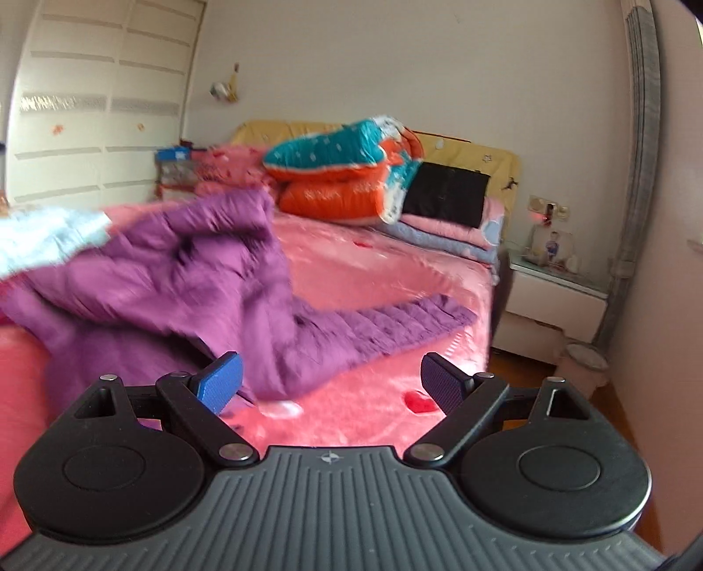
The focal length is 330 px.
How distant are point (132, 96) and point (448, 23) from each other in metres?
2.260

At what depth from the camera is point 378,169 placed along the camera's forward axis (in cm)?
126.6

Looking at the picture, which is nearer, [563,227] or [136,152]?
[563,227]

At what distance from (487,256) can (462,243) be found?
0.373 ft

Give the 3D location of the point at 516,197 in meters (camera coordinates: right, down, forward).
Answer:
(0.845, -0.454, 1.392)

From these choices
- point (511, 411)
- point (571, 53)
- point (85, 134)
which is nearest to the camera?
point (511, 411)

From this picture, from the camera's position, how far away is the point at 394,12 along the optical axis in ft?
4.602

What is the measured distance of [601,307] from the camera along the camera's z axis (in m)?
0.994

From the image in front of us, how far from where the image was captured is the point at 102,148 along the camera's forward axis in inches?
68.41

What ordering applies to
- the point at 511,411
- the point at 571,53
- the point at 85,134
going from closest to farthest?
the point at 511,411 < the point at 571,53 < the point at 85,134

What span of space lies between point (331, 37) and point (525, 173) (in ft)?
4.785

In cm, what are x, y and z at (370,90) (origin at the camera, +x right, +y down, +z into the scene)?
(15.1, -115.5, 163.1)

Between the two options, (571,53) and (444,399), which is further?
(571,53)

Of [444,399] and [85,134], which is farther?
[85,134]

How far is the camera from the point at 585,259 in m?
1.281

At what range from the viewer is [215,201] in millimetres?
321

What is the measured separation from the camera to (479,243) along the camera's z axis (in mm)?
1188

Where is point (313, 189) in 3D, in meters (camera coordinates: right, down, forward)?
(-0.134, -0.451, 1.404)

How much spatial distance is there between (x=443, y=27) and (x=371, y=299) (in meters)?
1.682

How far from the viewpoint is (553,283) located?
1075 millimetres

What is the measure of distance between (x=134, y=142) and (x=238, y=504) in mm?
2760

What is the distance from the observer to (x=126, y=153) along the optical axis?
192.7 centimetres

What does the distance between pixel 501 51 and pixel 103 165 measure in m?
2.681
